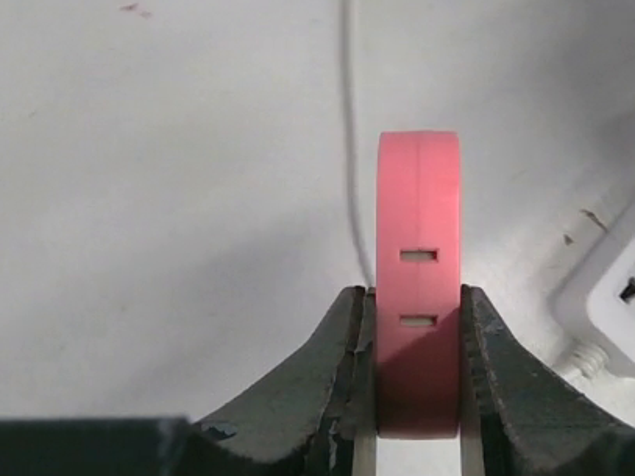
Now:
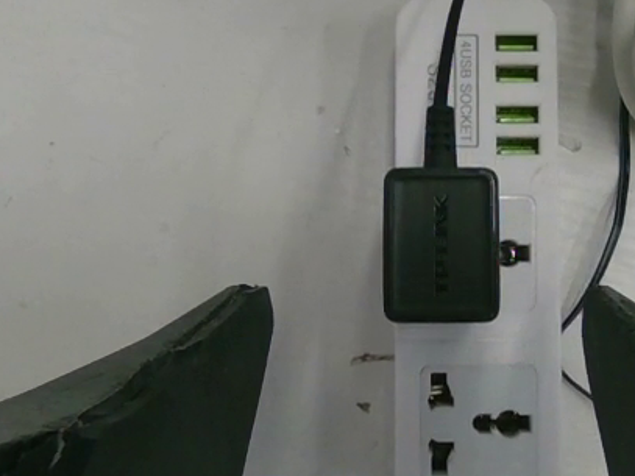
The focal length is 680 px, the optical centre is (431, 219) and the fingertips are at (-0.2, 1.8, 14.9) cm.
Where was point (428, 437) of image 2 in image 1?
[632, 274]
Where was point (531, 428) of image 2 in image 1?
out of view
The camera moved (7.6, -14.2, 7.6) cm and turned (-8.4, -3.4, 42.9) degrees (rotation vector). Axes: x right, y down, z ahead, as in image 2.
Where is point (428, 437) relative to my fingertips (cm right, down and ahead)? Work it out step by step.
Same point in image 1: (632, 274)
Lens distortion: small
Corrected for the turn = (632, 274) rotated by (8.4, 3.4, -42.9) degrees = (623, 12)
Parallax in y = 12 - 437 = -425 px
Pixels from centre = 12 - 219 = -207 px
Depth = (focal length · move down - pixels from centre · move ahead) / parallax = (680 · (-14.2) - (-207) · 7.6) / (-425) = (-9656 - (-1573.2)) / (-425) = -8082.8 / (-425) = 19.0 cm
Right of the camera = (x - centre x) · depth / focal length = (428 - 431) · 19.0 / 680 = -0.1 cm
Down from the camera = (y - centre y) · depth / focal length = (437 - 219) · 19.0 / 680 = 6.1 cm
Offset = (right, down, depth) - fingertips = (-0.1, 6.1, 19.0) - (-0.2, 1.8, 14.9) = (0.1, 4.3, 4.1) cm
Between the fingers? no
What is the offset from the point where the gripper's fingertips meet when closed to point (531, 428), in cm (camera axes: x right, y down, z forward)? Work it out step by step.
Same point in image 1: out of view, so can't triangulate
Estimated depth ≈ 19.1 cm
Right of the camera = (x - centre x) · depth / focal length = (531 - 431) · 19.1 / 680 = 2.8 cm
Down from the camera = (y - centre y) · depth / focal length = (428 - 219) · 19.1 / 680 = 5.9 cm
Offset = (right, down, depth) - fingertips = (2.8, 5.9, 19.1) - (-0.2, 1.8, 14.9) = (3.0, 4.1, 4.2) cm
Between the fingers? no
